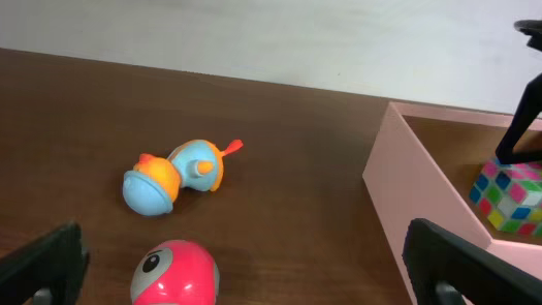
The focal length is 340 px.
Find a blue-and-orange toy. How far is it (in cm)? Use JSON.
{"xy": [191, 170], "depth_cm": 32.9}
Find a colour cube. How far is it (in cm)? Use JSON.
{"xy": [521, 197], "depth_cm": 32.0}
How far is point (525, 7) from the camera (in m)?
0.540
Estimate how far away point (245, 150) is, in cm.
43.3
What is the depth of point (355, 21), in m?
0.569
